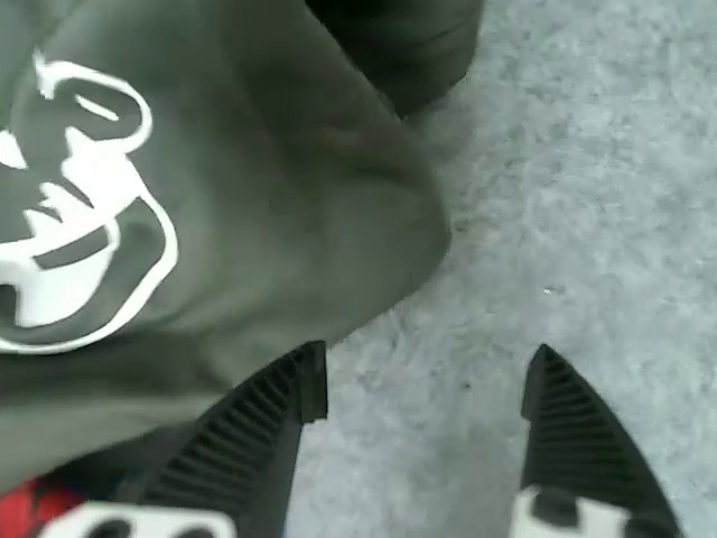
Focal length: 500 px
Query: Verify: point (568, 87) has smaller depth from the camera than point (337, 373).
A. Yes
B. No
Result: A. Yes
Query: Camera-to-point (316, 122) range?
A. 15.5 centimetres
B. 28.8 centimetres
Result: A. 15.5 centimetres
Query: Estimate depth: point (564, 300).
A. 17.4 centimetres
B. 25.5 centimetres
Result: A. 17.4 centimetres
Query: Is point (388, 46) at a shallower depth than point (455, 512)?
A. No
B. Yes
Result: B. Yes
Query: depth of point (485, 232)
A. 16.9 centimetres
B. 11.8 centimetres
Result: A. 16.9 centimetres
